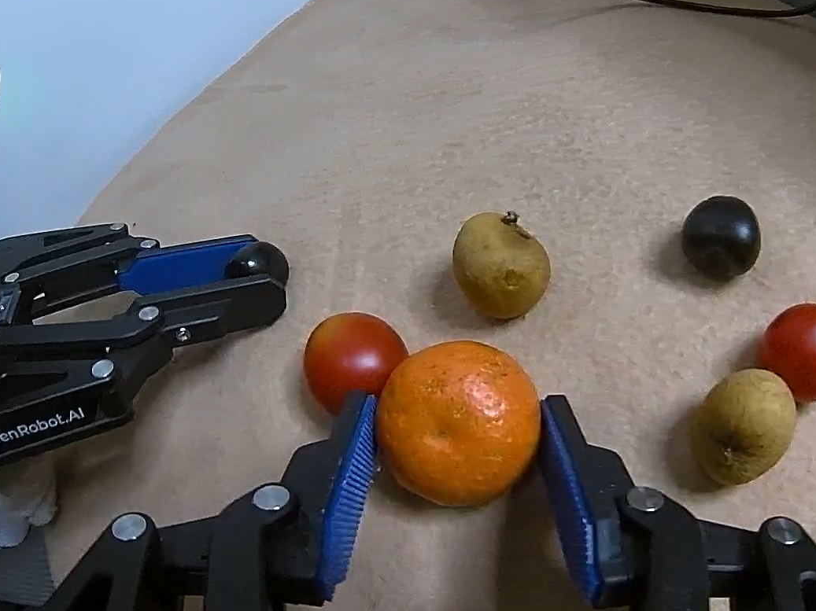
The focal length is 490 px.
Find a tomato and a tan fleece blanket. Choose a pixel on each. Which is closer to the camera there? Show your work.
Tomato: pixel (349, 355), depth ~ 12.4 cm
Tan fleece blanket: pixel (526, 118), depth ~ 17.5 cm
Compare the depths: 12.4 < 17.5
Closer: tomato
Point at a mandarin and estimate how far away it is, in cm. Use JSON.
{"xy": [457, 421], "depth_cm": 10.1}
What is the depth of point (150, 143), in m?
0.27
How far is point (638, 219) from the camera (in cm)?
14.1
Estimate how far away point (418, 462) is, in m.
0.10
